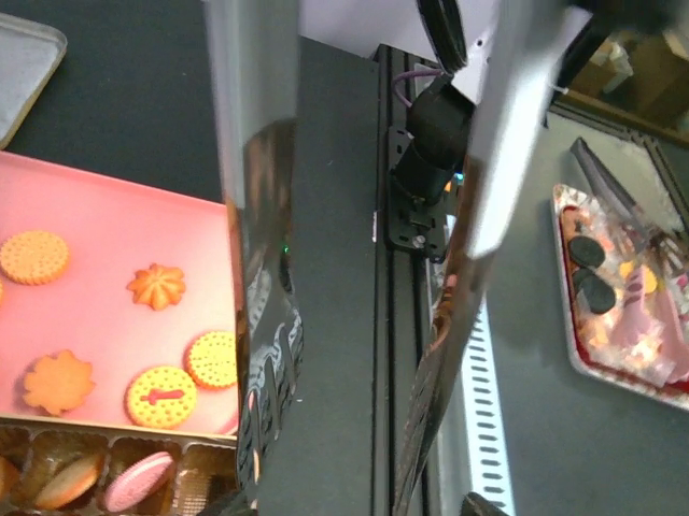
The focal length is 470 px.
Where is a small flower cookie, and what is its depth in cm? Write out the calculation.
Position in the image: (57, 382)
Edges: (33, 368), (84, 399)
Size in the image = √((84 - 33)² + (399 - 368)²) = 60 px
Real size ≈ 4.0 cm
Distance from the camera = focal length · real size / size in the image = 470 · 4.0 / 60 = 31.3 cm
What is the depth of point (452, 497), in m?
0.383
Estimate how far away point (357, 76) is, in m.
0.675
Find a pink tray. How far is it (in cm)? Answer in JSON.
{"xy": [130, 225], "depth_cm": 41.7}
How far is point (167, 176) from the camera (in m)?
0.464
